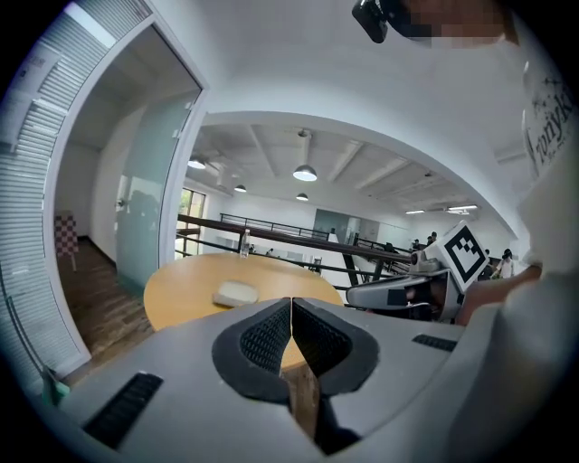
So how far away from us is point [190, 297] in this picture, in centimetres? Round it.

It's roughly 36 cm from the lens.

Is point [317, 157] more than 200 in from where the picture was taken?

no

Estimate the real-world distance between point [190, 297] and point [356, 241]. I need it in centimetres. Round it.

I'd say 512 cm.

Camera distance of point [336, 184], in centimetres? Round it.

Estimated at 453 cm.

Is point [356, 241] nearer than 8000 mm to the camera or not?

yes

